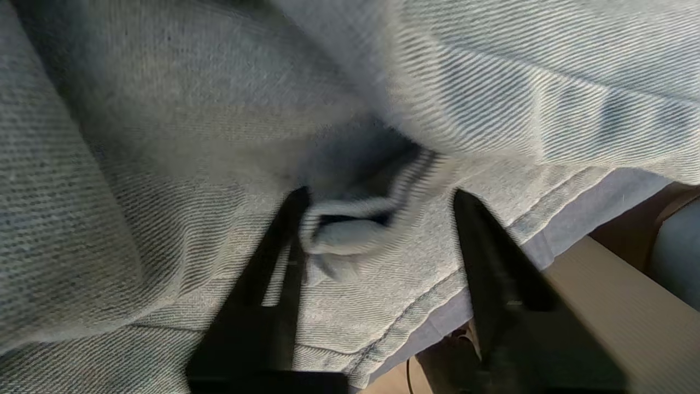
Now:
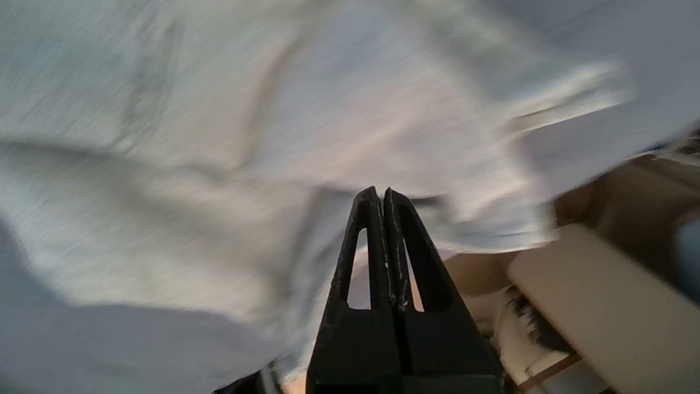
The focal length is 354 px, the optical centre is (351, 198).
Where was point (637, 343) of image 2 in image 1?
[627, 338]
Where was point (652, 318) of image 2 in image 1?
[639, 312]
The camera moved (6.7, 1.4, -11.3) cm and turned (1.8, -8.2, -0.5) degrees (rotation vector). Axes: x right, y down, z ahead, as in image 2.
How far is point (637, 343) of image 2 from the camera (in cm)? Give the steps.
In image 1: (627, 338)
Lens distortion: small
Without the rotation = (627, 338) rotated by (-1.8, 8.2, 0.5) degrees = (723, 375)
Parallax in x = 723 - 637 = 86 px
Pixels from centre = 723 - 351 = 372 px
Depth = (focal length * move right - pixels from centre * move ahead) / parallax = (354 * 6.7 - 372 * (-11.3)) / 86 = (2371.8 - (-4203.6)) / 86 = 6575.4 / 86 = 76.5 cm
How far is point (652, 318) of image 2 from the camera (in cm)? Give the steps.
In image 1: (639, 312)
Lens distortion: small
Without the rotation = (639, 312) rotated by (-1.8, 8.2, 0.5) degrees = (738, 345)
Parallax in x = 738 - 652 = 86 px
Pixels from centre = 738 - 351 = 387 px
Depth = (focal length * move right - pixels from centre * move ahead) / parallax = (354 * 6.7 - 387 * (-11.3)) / 86 = (2371.8 - (-4373.1)) / 86 = 6744.9 / 86 = 78.4 cm
